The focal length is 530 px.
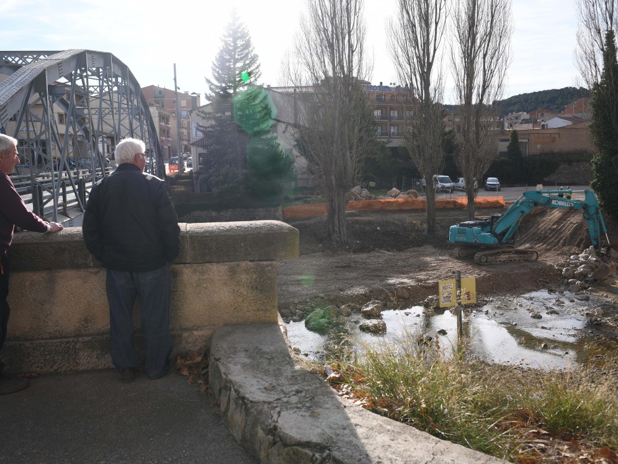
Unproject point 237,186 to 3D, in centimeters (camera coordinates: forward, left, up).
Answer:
(2853, 381, 243)

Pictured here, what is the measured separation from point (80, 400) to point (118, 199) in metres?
1.33

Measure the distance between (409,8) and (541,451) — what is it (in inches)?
861

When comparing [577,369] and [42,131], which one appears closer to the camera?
[577,369]

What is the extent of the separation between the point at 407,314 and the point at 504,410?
1020 cm

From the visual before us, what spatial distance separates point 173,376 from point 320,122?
1766cm

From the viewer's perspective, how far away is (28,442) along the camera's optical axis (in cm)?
294

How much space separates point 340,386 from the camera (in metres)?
3.40

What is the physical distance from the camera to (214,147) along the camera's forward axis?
3147cm

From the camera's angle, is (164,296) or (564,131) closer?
(164,296)

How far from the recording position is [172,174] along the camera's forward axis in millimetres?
43392

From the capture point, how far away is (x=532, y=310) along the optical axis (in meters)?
13.5

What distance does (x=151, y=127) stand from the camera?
32429 millimetres

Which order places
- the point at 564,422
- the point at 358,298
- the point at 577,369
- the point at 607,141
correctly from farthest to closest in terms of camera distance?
the point at 607,141, the point at 358,298, the point at 577,369, the point at 564,422

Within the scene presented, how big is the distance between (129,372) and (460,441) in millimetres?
2243

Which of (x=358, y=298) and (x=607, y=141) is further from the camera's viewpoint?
(x=607, y=141)

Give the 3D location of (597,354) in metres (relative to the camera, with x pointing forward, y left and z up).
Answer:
(10.20, -5.41, -2.31)

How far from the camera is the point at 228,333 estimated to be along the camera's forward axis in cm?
389

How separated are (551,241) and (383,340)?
1964 cm

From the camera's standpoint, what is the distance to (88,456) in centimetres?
281

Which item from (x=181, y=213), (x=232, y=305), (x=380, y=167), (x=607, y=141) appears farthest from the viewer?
(x=380, y=167)

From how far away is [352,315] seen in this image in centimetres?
1311

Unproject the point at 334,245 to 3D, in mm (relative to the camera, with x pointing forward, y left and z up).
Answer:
(21005, -1006, -535)
